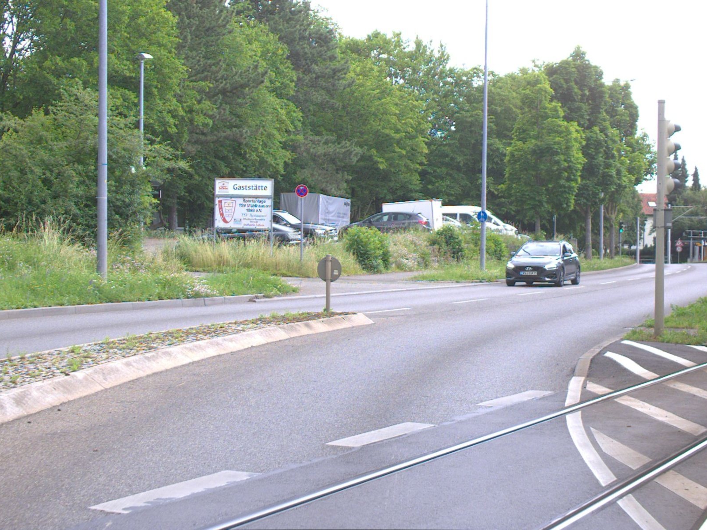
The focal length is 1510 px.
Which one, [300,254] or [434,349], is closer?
[434,349]

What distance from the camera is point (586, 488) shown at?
30.5ft

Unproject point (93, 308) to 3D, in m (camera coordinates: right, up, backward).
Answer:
(-4.33, -0.72, -25.17)

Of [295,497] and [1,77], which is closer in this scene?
[295,497]

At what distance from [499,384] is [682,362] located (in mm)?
4091

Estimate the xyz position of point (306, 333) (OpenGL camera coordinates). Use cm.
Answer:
(-65, -95, -2105)

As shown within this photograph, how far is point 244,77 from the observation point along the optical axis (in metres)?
74.4

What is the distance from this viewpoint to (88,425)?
37.3 ft

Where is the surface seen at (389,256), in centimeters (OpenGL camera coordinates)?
(130, 29, -5454)

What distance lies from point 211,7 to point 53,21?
11.9 m

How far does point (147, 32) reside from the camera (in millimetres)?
65861

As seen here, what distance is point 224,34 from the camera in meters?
73.9

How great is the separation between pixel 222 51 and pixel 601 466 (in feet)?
218

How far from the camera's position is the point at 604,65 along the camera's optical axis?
2994 inches

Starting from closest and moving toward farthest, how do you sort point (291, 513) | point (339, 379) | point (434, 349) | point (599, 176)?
point (291, 513), point (339, 379), point (434, 349), point (599, 176)

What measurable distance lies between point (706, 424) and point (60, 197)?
27515 millimetres

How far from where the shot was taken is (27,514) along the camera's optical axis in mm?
7865

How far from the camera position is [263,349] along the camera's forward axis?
18.7 metres

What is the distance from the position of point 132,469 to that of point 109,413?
2749 millimetres

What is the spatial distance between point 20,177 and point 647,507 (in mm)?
31793

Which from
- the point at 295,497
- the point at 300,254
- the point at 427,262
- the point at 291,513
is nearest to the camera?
the point at 291,513

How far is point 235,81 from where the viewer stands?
71.5m

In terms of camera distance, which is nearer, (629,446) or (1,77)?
(629,446)
